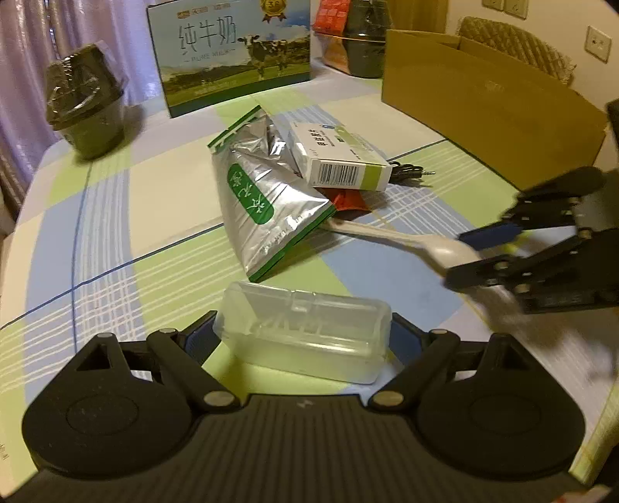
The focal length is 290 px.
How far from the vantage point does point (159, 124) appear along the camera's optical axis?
40.3 centimetres

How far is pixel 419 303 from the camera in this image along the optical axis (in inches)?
7.79

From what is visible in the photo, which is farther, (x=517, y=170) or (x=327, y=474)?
(x=517, y=170)

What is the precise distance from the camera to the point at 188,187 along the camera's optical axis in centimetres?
29.2

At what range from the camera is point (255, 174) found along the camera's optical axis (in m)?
0.229

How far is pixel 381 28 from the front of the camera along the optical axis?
1.394 ft

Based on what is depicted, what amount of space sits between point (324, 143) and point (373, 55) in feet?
1.223

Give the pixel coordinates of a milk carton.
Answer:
(232, 50)

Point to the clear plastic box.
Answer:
[306, 335]

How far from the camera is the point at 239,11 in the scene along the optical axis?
1.103 feet

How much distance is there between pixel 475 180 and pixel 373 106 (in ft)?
0.699

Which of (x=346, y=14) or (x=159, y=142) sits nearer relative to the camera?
(x=159, y=142)

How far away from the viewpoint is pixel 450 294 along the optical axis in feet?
0.659

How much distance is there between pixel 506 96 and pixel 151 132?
0.498m

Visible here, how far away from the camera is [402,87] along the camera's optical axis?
0.376m

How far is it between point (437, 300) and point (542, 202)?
116mm

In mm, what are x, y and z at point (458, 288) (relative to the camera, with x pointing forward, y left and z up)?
(201, -119, -33)

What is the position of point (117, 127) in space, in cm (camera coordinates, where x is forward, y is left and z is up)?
(35.2, 29.1, 18.4)

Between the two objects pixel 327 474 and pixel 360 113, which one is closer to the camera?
pixel 327 474
